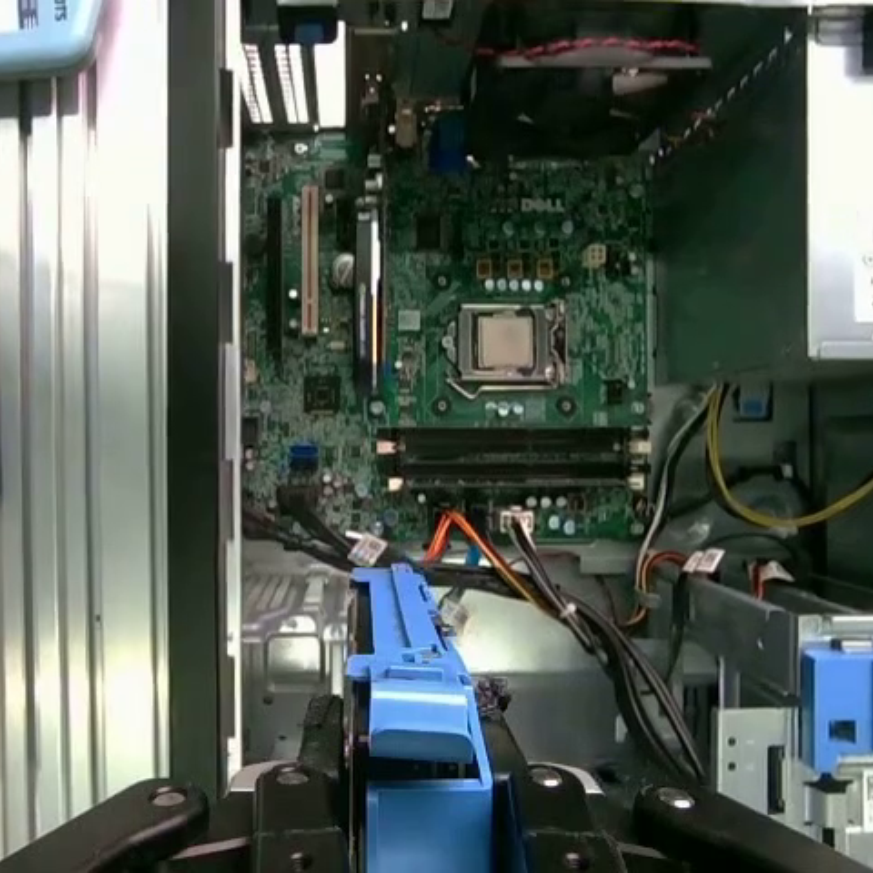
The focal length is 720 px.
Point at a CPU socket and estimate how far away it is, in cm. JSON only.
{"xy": [510, 346], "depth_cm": 42.5}
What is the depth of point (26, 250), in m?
0.440
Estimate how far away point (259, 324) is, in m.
0.426
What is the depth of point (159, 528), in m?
0.441
